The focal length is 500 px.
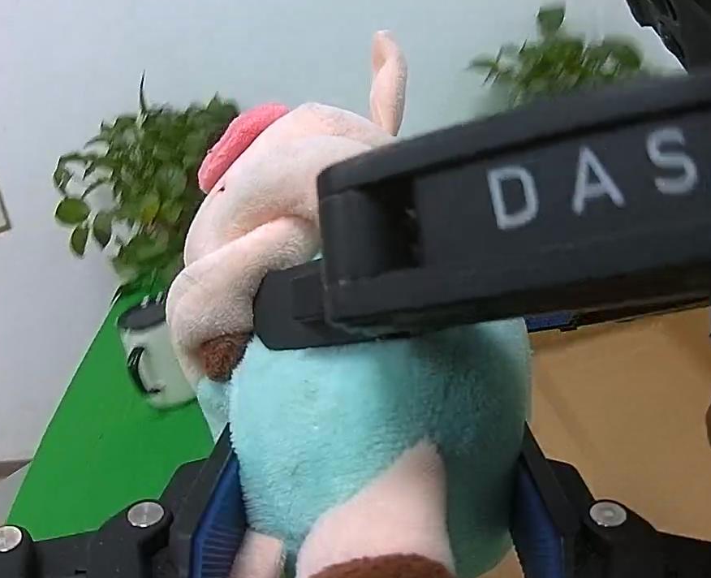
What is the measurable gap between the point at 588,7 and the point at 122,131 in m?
1.13

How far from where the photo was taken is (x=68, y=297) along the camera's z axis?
118.2 cm

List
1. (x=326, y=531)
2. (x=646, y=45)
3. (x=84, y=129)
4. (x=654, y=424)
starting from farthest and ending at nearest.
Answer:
(x=84, y=129) > (x=646, y=45) > (x=654, y=424) > (x=326, y=531)

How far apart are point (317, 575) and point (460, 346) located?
0.05 metres

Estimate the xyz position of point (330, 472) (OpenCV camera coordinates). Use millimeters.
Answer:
(-4, 30, 78)

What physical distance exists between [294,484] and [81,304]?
4.348 feet

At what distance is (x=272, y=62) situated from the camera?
102.6 centimetres

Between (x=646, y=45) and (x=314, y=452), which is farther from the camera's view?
(x=646, y=45)

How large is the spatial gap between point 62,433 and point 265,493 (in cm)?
55.2

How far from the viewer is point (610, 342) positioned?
0.47 m

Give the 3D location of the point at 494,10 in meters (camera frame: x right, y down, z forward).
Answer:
(0.324, -0.658, 1.019)

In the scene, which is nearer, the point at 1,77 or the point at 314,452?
the point at 314,452

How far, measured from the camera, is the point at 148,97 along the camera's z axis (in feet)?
3.35

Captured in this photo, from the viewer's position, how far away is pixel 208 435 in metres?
0.47

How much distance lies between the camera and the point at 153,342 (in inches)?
19.34

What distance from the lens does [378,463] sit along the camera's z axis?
78 mm

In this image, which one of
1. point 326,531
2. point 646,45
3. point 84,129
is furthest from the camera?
point 84,129

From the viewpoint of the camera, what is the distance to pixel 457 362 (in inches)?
3.39

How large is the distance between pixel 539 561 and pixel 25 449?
1797mm

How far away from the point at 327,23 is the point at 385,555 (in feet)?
3.70

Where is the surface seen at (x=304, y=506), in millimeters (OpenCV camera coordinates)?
(-9, 38, 80)

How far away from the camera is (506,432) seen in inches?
3.60
